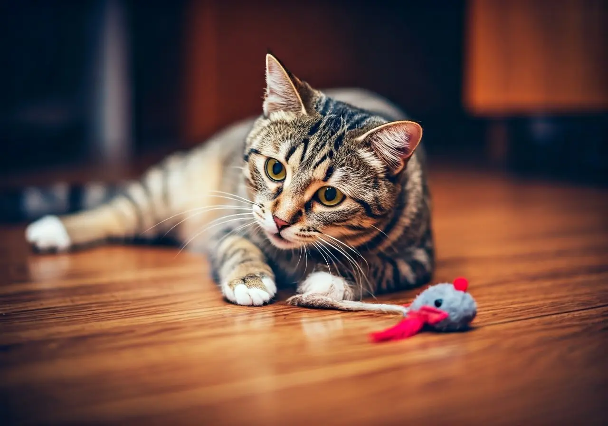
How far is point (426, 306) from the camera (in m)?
0.523
